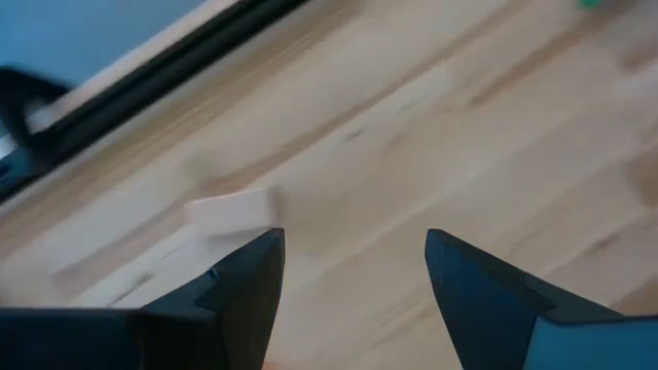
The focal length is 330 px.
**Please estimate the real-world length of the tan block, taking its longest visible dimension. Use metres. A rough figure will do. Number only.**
0.07

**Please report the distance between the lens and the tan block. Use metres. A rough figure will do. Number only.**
0.25

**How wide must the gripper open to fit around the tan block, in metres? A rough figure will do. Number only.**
0.03

